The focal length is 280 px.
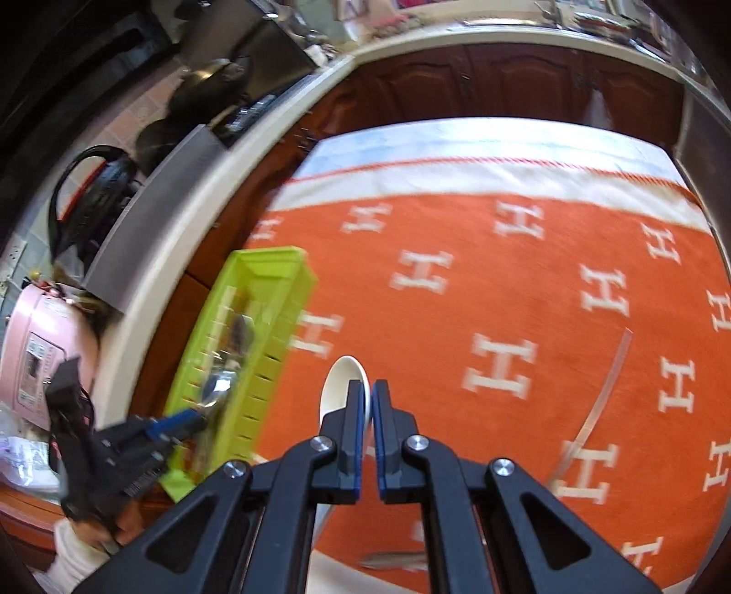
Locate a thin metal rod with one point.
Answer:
(602,392)

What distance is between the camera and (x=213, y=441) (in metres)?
0.241

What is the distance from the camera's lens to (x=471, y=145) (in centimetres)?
32.1

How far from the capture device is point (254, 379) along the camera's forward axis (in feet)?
0.755

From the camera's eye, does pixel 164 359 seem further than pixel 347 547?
Yes

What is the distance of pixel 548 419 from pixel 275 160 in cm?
60.0

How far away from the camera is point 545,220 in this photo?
227 millimetres

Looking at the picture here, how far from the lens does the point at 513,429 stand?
0.168 meters

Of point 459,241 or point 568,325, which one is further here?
point 459,241

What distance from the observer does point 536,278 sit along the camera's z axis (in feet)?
0.684

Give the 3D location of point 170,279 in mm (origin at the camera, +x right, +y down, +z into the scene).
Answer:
(-286, -52, 333)

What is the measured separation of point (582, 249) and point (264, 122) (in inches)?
23.14

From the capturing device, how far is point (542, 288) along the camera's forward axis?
202 millimetres

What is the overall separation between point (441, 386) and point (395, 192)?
0.241 meters

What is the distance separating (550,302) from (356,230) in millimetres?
223

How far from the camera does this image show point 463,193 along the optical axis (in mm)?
281

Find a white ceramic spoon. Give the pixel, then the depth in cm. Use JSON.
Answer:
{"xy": [340, 381], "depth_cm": 15.9}

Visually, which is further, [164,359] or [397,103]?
[397,103]

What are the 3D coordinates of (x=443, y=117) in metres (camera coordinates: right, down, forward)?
(0.257, -0.656, 0.733)
